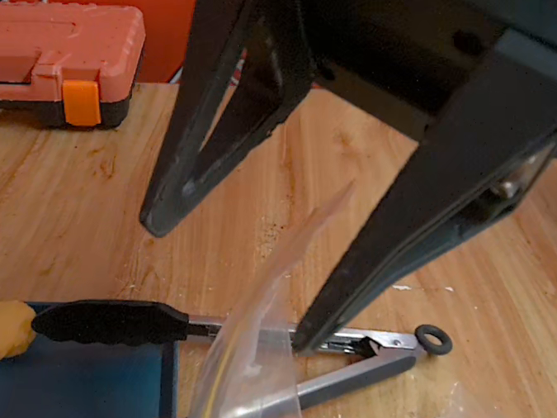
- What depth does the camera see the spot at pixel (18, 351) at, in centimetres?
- The camera is separated from the spot at pixel (18, 351) by 31.6 cm.
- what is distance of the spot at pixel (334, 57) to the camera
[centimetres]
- The spot at pixel (334, 57) sits 19.0 cm from the camera.
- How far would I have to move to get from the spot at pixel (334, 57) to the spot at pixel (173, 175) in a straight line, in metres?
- The segment joining the spot at pixel (334, 57) and the spot at pixel (173, 175) has a length of 0.065 m.
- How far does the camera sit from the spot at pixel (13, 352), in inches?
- The depth of the spot at pixel (13, 352) is 12.4 in.
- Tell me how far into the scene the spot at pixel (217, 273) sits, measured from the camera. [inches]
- The distance from the camera to the spot at pixel (217, 273) is 16.1 in.
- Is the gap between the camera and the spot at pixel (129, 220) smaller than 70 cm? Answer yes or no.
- Yes
